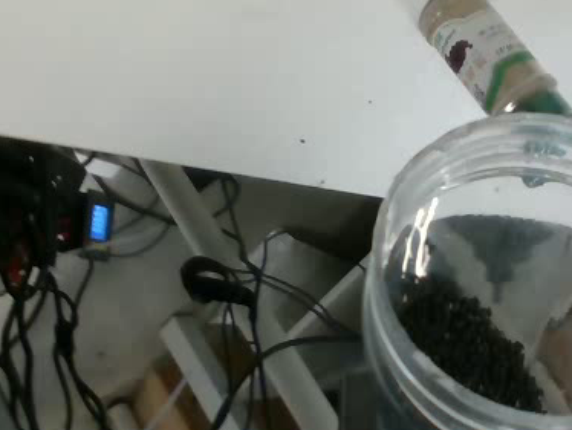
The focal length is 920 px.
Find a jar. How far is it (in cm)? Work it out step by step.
Location: (461, 23)
Opposite edges: (465, 85), (518, 41)
Size in pixels = √((518 − 465)² + (85 − 41)²) = 69 px
Real size ≈ 3.4 cm
Depth = focal length × real size / size in pixels = 920 × 3.4 / 69 = 45.3 cm
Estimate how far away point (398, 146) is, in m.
0.589
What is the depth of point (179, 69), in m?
0.426
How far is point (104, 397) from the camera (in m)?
1.879
